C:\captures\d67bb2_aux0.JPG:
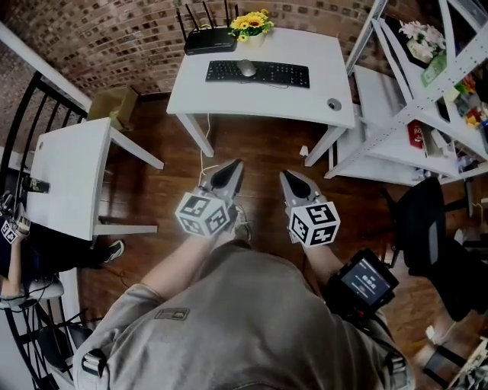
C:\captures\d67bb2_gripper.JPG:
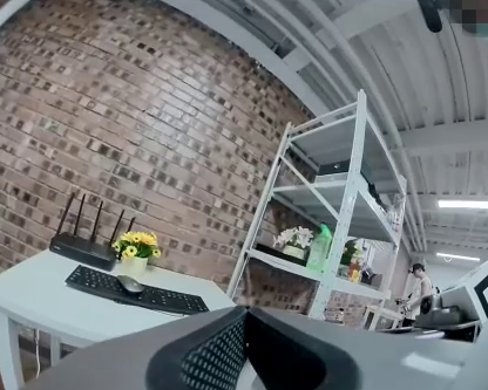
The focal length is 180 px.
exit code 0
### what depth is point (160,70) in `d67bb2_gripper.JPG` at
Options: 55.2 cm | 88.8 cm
88.8 cm

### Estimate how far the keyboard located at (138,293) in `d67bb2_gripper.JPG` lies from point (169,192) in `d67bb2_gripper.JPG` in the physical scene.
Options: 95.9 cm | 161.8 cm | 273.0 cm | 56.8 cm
56.8 cm

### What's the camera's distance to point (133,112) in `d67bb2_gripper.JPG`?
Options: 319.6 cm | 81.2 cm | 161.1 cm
81.2 cm

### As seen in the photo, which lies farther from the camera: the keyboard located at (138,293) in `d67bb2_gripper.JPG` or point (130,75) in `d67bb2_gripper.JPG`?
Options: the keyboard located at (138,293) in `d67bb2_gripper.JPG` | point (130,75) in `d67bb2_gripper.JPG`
point (130,75) in `d67bb2_gripper.JPG`

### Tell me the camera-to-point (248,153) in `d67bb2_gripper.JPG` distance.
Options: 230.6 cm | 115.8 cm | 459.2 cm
115.8 cm

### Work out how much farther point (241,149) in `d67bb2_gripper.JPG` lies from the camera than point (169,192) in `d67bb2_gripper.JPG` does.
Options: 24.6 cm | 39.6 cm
24.6 cm

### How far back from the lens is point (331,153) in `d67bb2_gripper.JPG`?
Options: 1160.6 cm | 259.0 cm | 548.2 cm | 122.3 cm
122.3 cm

